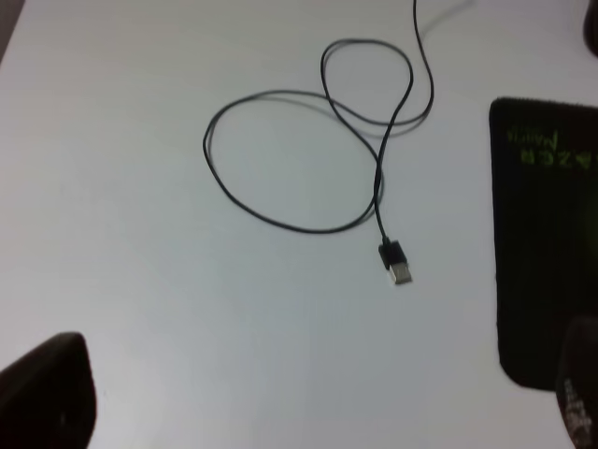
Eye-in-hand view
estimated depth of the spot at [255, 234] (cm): 40.7
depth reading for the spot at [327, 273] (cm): 39.1
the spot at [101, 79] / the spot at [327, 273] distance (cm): 26.2
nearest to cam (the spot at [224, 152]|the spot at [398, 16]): spot at [224, 152]
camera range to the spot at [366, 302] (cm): 38.0
